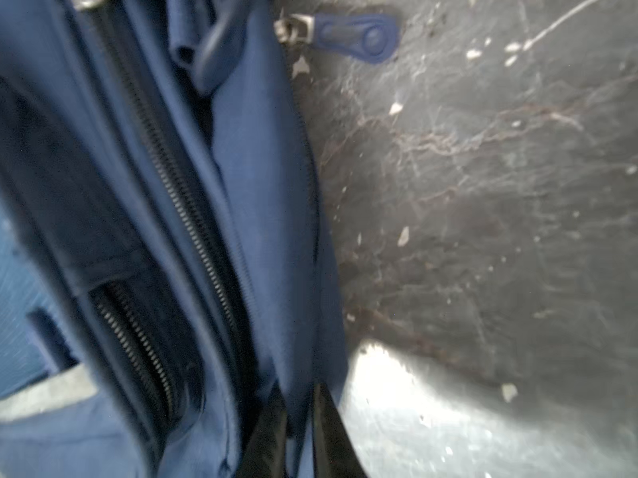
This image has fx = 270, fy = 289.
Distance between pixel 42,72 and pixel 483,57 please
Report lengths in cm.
13.5 cm
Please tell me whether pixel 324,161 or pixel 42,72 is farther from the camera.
Pixel 324,161
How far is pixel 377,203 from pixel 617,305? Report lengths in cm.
7.6 cm
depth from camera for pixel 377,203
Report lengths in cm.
10.9 cm
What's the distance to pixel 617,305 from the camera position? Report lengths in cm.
8.4 cm
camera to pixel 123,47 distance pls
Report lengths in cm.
6.9 cm
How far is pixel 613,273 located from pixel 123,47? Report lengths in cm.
15.1 cm
